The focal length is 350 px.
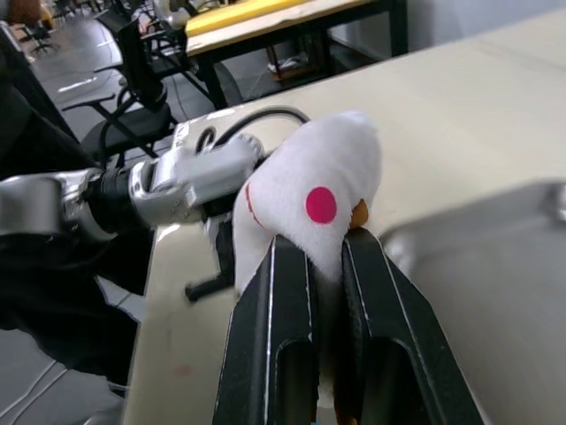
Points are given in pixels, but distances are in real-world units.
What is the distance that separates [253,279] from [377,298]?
0.078 feet

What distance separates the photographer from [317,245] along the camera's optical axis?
0.246ft

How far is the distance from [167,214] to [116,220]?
4.6cm

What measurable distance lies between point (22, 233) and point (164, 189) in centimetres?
12.4

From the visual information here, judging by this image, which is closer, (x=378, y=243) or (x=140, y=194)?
(x=378, y=243)

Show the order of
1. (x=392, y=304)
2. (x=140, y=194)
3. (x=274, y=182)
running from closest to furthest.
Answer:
(x=392, y=304) → (x=274, y=182) → (x=140, y=194)

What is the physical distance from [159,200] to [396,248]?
20.4 centimetres

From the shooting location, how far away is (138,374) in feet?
0.942

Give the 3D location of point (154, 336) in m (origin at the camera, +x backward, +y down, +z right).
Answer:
(-0.309, 0.112, -0.114)

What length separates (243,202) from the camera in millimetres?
95

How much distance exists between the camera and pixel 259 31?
1.117 m

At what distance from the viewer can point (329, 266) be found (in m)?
0.073

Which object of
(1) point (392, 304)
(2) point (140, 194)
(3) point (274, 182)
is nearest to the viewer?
(1) point (392, 304)

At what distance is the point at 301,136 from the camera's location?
0.301 ft

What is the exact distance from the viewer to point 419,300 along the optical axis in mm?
65

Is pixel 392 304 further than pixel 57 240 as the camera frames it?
No

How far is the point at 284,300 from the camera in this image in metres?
0.062

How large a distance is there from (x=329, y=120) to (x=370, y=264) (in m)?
0.042

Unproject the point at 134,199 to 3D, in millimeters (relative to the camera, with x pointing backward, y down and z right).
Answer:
(-291, -9, -123)

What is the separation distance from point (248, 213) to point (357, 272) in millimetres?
35

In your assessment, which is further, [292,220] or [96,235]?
[96,235]

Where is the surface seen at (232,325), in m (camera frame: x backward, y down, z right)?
(-0.063, 0.021, -0.009)

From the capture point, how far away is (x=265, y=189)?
85 millimetres
